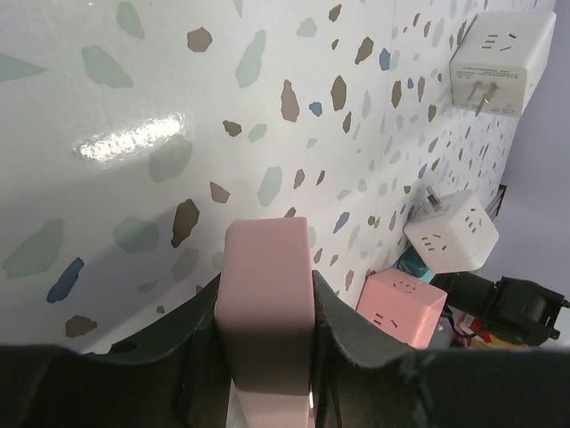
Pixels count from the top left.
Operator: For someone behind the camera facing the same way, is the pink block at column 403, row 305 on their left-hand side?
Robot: no
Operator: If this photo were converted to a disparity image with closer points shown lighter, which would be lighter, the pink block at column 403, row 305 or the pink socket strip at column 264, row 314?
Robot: the pink socket strip
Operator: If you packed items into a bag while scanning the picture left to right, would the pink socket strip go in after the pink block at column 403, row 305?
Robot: no
